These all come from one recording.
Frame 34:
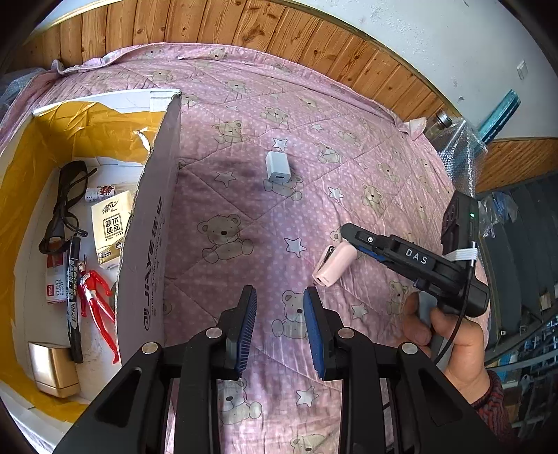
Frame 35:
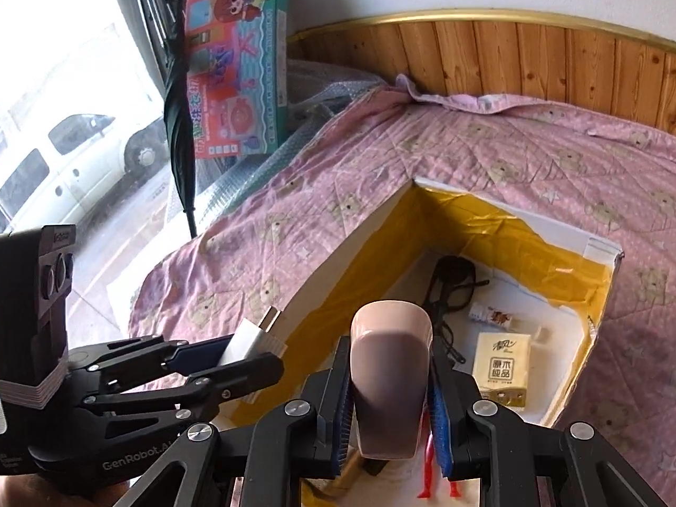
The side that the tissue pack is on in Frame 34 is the left.
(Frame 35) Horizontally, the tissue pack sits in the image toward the right.
